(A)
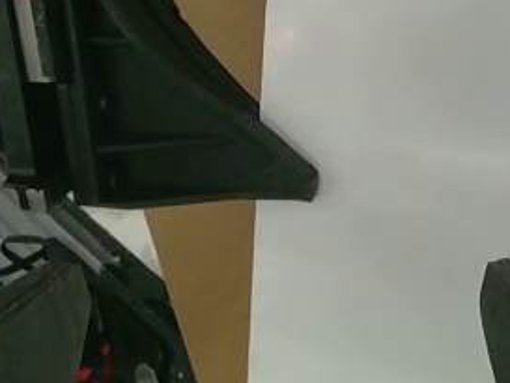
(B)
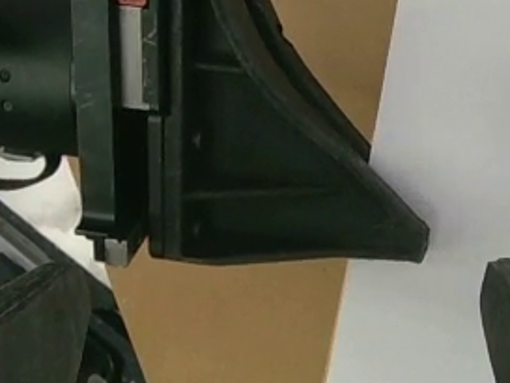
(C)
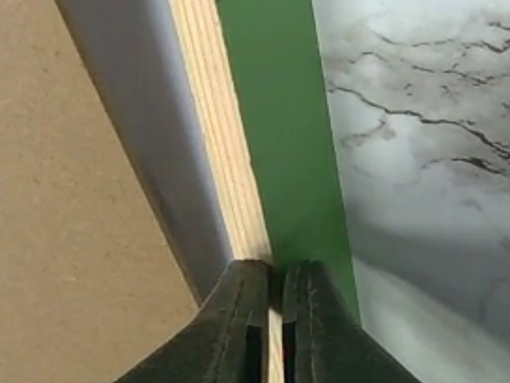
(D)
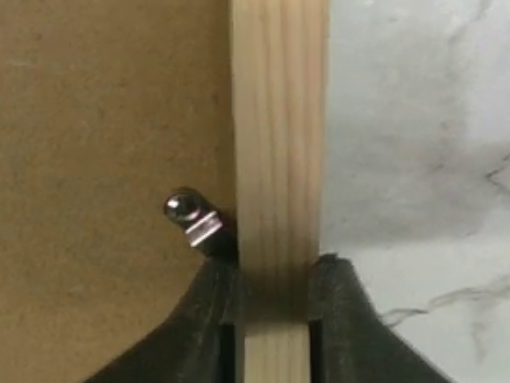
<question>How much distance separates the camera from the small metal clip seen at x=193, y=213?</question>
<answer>14.5 cm</answer>
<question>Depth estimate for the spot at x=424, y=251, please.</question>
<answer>16.5 cm</answer>
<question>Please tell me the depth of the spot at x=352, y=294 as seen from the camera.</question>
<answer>11.8 cm</answer>
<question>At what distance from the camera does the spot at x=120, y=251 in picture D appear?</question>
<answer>15.0 cm</answer>
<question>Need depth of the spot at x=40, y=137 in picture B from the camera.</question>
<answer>22.0 cm</answer>
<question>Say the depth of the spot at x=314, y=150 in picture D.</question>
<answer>13.4 cm</answer>
